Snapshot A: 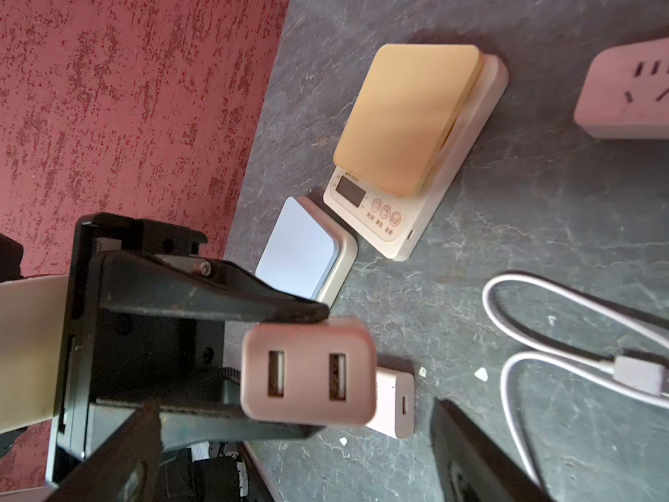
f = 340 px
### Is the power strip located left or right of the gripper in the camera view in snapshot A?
right

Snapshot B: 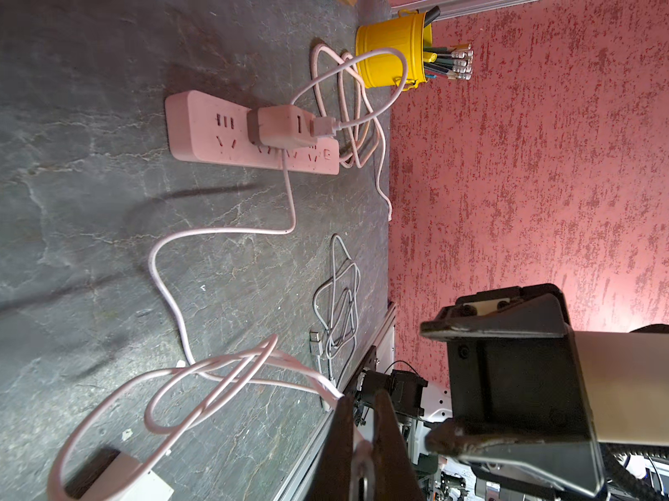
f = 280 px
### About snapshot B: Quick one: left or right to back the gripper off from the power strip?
right

